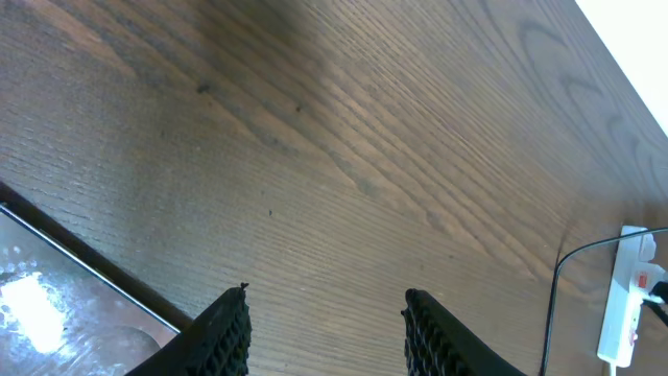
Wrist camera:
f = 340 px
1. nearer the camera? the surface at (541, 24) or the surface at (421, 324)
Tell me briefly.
The surface at (421, 324) is closer.
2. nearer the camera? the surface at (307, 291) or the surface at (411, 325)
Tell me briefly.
The surface at (411, 325) is closer.
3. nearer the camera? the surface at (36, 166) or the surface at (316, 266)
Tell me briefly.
The surface at (36, 166) is closer.
